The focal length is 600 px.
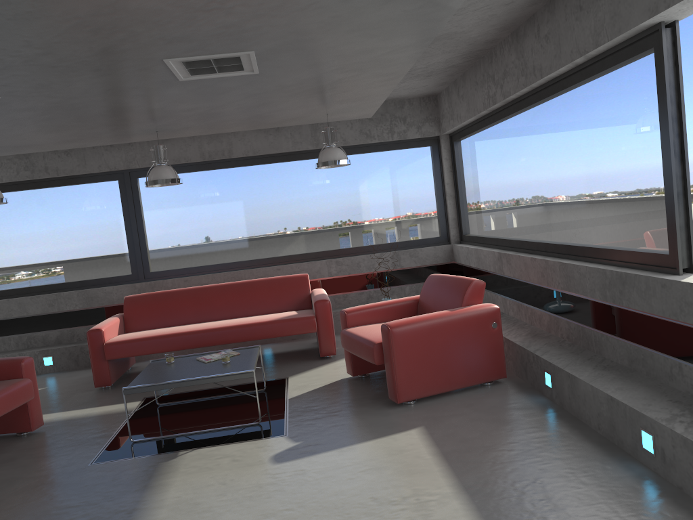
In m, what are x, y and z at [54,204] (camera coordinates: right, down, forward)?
(-3.84, -0.72, 7.88)

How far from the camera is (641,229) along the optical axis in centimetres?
407

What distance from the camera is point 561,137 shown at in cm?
507

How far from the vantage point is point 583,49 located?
164 inches

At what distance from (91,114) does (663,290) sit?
4546 millimetres

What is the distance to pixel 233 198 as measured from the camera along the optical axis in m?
8.10

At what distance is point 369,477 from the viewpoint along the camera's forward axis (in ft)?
11.7

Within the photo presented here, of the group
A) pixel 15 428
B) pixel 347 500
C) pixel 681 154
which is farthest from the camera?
pixel 15 428

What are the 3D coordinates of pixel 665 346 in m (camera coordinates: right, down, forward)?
(1.94, 0.52, 3.64)

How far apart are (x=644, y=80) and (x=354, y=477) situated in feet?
10.1

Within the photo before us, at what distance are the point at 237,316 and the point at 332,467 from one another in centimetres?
366

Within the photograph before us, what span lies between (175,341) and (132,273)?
6.79ft

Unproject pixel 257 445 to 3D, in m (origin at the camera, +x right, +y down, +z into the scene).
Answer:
(-0.64, 1.32, 4.29)

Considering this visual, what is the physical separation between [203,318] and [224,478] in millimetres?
3530

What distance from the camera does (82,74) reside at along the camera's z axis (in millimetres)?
3841

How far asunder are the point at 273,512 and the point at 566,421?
2064 mm

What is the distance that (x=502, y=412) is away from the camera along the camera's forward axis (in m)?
4.38

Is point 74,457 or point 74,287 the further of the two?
point 74,287

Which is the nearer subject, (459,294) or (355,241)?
(459,294)

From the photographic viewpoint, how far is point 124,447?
15.0 feet

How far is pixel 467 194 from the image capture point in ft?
26.0

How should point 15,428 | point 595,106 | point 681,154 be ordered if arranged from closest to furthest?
1. point 681,154
2. point 595,106
3. point 15,428

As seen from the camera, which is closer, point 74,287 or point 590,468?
point 590,468
